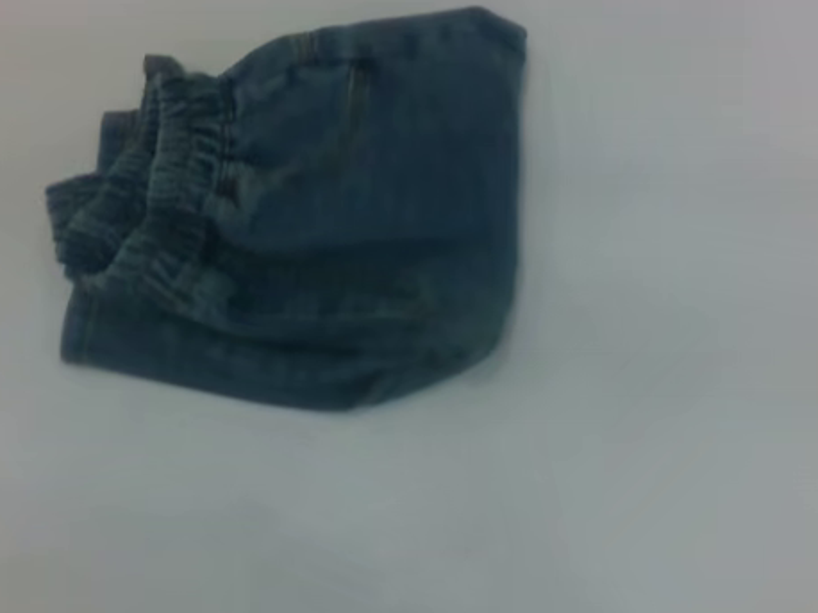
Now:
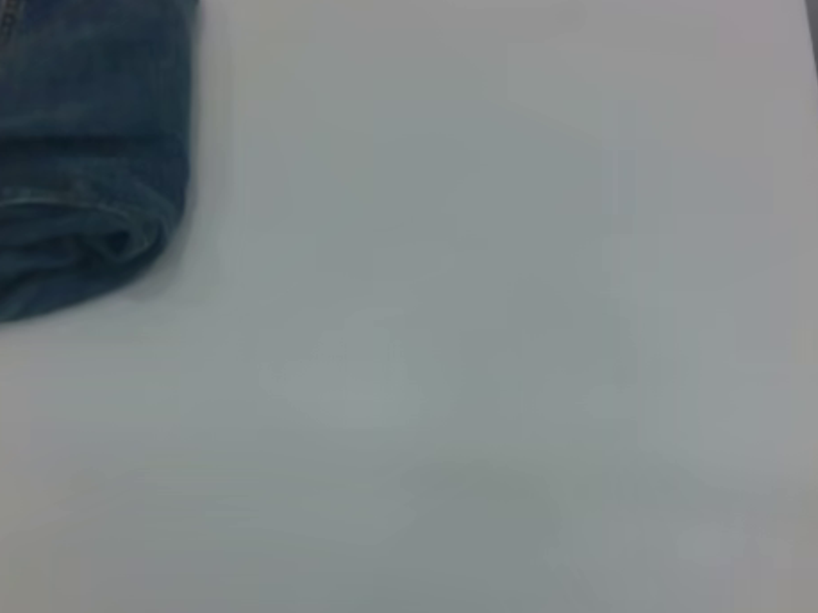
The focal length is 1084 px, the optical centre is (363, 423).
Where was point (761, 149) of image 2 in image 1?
out of view
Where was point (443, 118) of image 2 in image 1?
[765, 179]
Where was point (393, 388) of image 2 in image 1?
[706, 476]
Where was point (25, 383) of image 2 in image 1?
[385, 461]
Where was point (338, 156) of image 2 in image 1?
[657, 226]
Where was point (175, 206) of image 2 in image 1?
[507, 300]
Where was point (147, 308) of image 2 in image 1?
[482, 390]
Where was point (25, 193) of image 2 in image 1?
[382, 304]
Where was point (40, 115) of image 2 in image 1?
[389, 218]
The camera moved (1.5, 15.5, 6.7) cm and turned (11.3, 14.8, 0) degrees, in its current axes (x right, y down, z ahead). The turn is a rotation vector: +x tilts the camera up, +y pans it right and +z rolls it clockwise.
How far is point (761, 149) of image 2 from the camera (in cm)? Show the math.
In image 1: out of view, so can't triangulate
Depth by eye ≈ 58.2 cm
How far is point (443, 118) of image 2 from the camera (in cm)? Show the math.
In image 1: (765, 179)
Lens distortion: small
Corrected for the turn = (765, 179) rotated by (-11.3, -14.8, 0) degrees = (462, 405)
Parallax in y = 405 - 118 = 287 px
Pixels from centre = 405 - 423 = -18 px
Depth = (focal length × move down - pixels from centre × move ahead) / parallax = (1084 × 15.5 - (-18) × 6.7) / 287 = (16802 - (-120.6)) / 287 = 16922.6 / 287 = 59.0 cm
